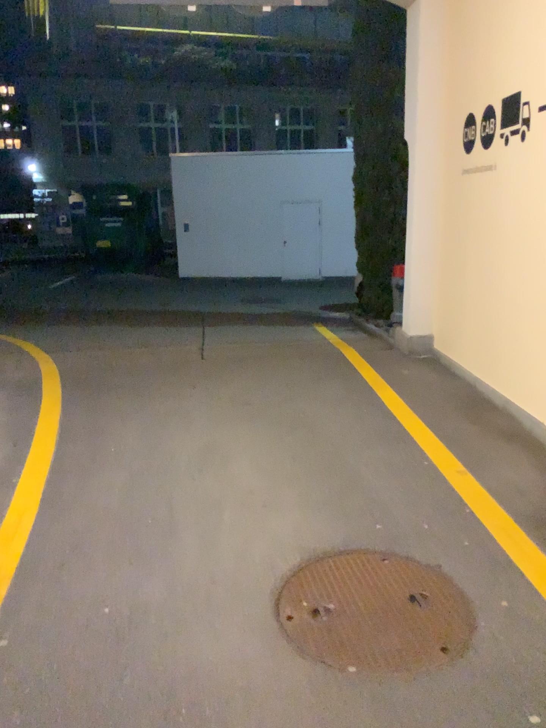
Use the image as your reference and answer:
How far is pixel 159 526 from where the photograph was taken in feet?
9.61

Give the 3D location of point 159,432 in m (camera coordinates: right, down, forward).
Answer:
(-0.78, 0.53, 4.15)

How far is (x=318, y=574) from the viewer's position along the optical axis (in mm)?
2514

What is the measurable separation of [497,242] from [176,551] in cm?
327

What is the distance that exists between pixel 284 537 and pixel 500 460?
1.54 metres

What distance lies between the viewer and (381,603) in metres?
2.33

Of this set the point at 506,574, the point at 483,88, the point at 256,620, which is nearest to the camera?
the point at 256,620

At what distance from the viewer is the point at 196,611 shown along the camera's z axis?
2.30 meters

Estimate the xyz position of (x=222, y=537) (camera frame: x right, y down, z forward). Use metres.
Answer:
(-0.23, 0.85, 2.82)

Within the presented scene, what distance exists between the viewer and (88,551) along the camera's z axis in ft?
8.89

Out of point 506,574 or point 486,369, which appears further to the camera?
point 486,369

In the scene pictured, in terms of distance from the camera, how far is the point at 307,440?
3.97 meters

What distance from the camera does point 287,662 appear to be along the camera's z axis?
2023 millimetres

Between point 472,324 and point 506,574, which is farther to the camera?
point 472,324

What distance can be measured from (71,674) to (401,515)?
1666 mm

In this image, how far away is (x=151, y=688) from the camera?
192 cm

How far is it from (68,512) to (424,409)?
8.54 feet

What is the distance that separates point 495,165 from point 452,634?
3483 mm

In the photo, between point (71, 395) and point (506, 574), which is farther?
point (71, 395)

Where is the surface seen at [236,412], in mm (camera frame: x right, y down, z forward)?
(-269, 424, 4512)

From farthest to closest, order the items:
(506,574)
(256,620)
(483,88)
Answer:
(483,88) → (506,574) → (256,620)

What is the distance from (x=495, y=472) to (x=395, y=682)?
5.82 feet

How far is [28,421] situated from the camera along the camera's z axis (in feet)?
14.7
